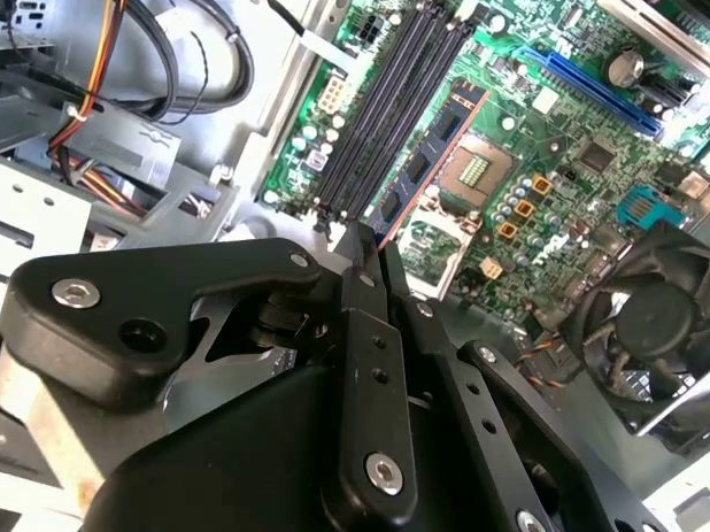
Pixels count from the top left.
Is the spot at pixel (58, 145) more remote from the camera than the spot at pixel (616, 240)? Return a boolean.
False
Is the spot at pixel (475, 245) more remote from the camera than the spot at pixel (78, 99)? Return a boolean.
True
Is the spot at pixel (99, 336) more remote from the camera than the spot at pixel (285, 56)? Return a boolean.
False
